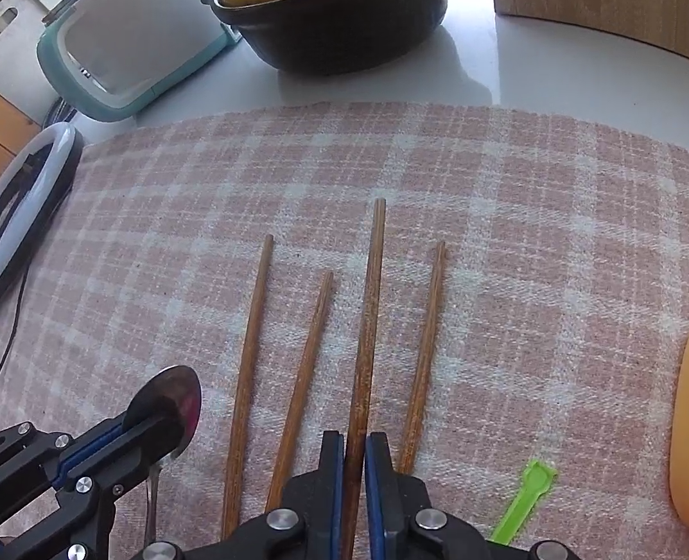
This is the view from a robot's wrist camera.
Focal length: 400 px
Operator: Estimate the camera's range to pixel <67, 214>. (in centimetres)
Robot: 30.0 centimetres.
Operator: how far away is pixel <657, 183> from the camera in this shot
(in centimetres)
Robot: 15.1 centimetres.
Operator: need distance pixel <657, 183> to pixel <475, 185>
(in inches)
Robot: 3.9 inches.
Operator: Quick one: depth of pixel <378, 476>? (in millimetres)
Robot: 90 millimetres.
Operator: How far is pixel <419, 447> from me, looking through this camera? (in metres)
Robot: 0.139 metres.
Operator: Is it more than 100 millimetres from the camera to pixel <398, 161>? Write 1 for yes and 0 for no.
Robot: 1
